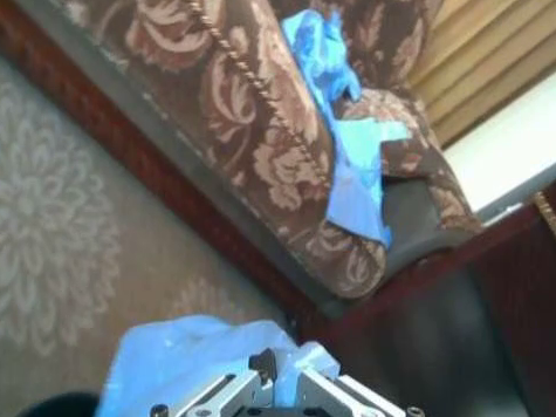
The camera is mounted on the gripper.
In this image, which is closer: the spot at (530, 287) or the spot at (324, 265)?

the spot at (530, 287)

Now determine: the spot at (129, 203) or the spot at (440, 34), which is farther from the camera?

the spot at (440, 34)

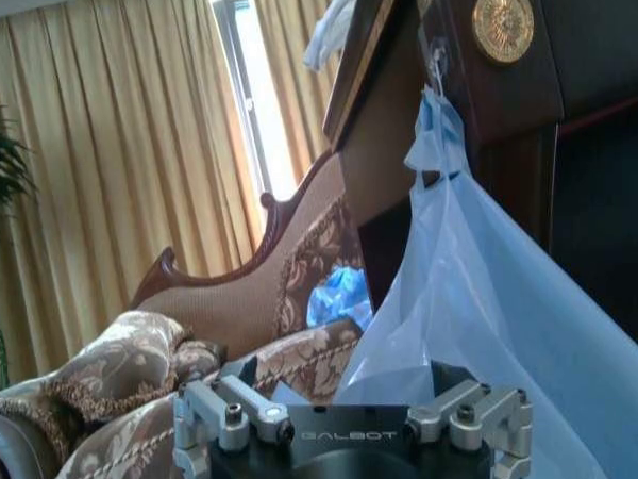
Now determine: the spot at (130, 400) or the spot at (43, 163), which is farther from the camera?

the spot at (43, 163)

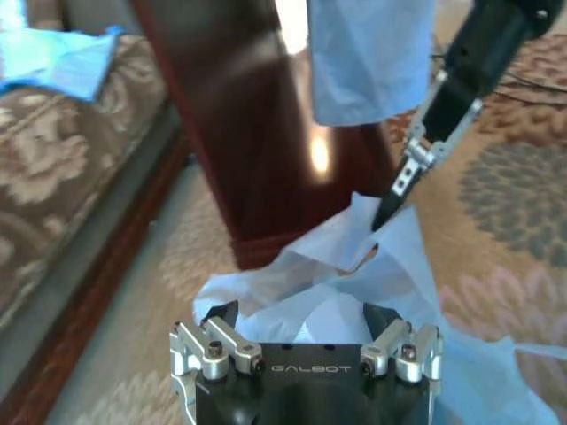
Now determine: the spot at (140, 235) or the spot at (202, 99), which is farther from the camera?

the spot at (140, 235)

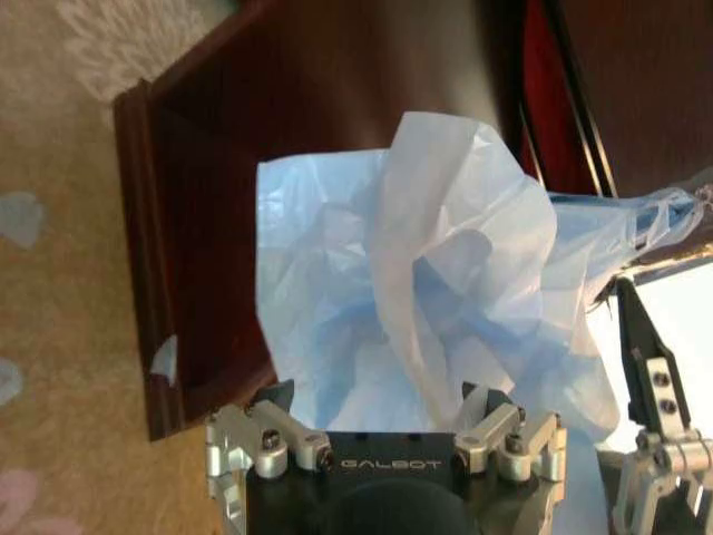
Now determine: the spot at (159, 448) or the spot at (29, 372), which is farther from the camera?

the spot at (159, 448)

